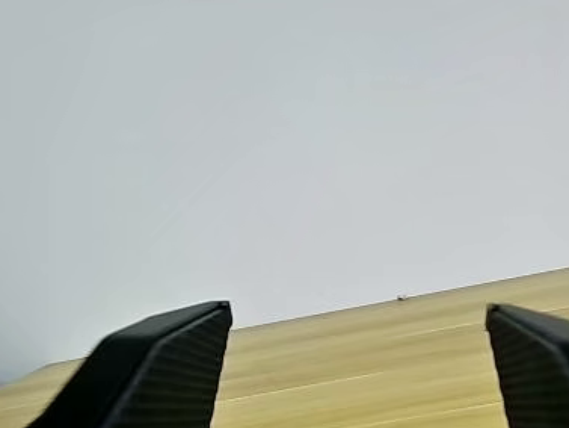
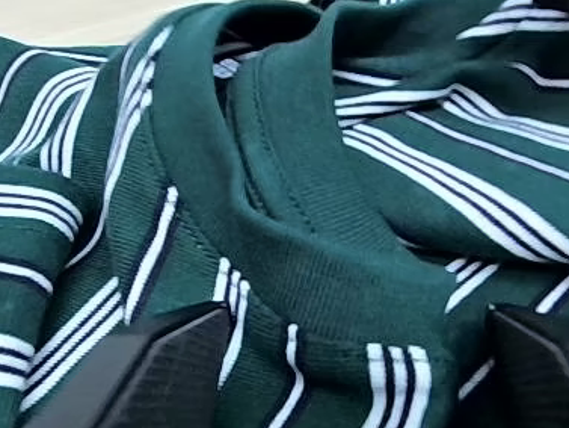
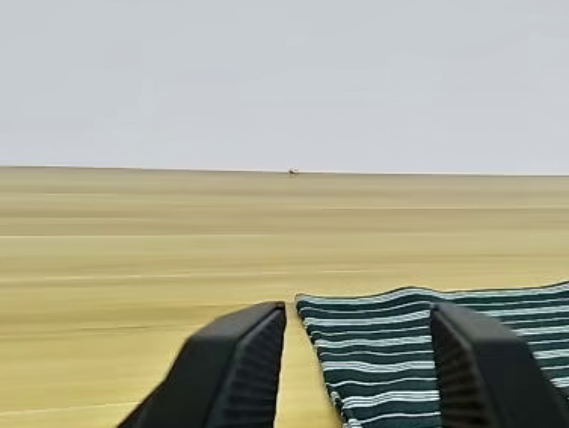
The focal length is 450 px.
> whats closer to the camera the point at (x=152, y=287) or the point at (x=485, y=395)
the point at (x=485, y=395)
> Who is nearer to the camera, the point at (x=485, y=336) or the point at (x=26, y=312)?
the point at (x=485, y=336)
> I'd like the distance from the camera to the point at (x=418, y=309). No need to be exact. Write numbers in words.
thirty-eight centimetres
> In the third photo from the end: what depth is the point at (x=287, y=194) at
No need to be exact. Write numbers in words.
seventy-six centimetres
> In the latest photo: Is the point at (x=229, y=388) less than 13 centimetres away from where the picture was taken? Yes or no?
yes
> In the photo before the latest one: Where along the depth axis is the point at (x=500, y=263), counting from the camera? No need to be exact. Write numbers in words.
nine centimetres
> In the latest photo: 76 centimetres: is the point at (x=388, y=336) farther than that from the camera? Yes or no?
no
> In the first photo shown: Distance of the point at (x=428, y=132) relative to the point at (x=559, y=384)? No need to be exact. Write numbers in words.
seventy centimetres
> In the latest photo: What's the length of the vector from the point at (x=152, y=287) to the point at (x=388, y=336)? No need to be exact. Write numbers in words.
twenty-one centimetres
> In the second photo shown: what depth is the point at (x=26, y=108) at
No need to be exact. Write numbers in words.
sixteen centimetres
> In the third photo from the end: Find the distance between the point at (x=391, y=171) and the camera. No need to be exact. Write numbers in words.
seventy-three centimetres
